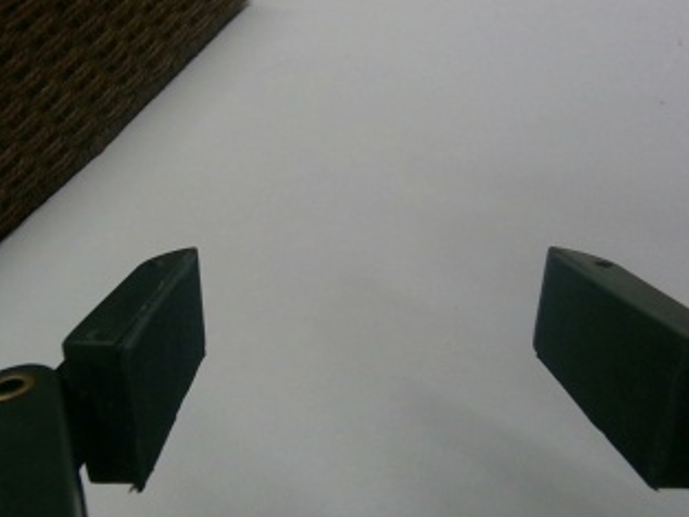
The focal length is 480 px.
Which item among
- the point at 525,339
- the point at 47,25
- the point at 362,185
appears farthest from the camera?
the point at 47,25

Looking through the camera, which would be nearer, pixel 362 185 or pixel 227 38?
pixel 362 185

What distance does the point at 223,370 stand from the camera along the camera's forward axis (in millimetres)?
201

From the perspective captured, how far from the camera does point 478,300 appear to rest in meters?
0.181

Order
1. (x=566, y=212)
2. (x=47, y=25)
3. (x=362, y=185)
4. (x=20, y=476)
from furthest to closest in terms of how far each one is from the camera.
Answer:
1. (x=47, y=25)
2. (x=362, y=185)
3. (x=566, y=212)
4. (x=20, y=476)

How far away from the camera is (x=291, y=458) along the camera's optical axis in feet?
0.560

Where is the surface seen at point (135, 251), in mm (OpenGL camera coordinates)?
(-118, 4, -265)

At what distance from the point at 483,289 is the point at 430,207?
0.048 m

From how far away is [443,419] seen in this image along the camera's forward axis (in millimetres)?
162

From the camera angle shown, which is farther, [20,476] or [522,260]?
[522,260]

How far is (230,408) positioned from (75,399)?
0.424 feet

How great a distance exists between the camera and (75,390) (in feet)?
0.220

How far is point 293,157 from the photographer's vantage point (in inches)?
10.45

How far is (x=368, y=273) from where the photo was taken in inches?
8.04

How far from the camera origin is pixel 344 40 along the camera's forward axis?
1.041 feet

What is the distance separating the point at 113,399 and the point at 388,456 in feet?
0.375

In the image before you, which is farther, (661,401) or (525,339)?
(525,339)

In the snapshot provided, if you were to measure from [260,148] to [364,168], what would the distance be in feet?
0.241

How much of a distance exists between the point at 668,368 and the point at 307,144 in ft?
0.734

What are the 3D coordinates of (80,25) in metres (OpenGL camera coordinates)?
(-0.175, 0.155, -0.308)

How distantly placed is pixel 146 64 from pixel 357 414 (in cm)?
30.7

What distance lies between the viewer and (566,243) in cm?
18.3

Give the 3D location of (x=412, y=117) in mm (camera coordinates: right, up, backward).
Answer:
(35, 74, -251)
